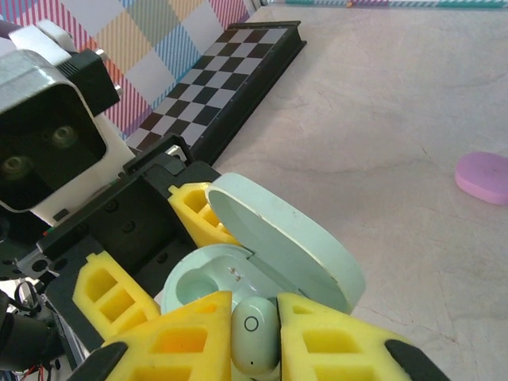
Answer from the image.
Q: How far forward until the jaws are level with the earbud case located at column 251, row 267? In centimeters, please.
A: 2.0
